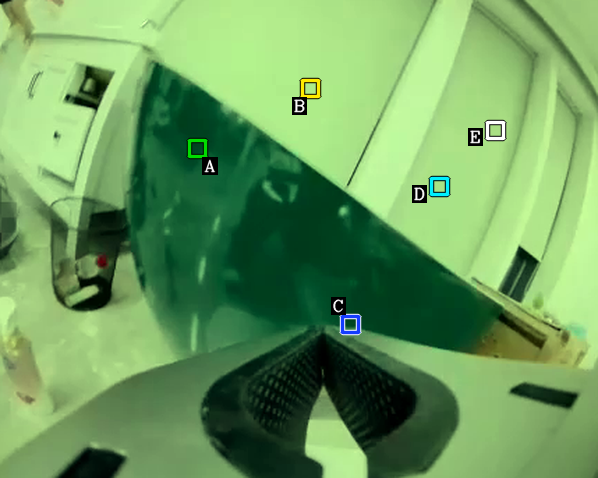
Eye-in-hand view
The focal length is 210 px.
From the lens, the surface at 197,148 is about 0.267 metres away.
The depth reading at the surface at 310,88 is 0.983 metres.
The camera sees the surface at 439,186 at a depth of 1.121 metres.
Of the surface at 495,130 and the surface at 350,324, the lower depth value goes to the surface at 350,324.
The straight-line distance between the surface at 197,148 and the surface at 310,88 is 1.016 metres.
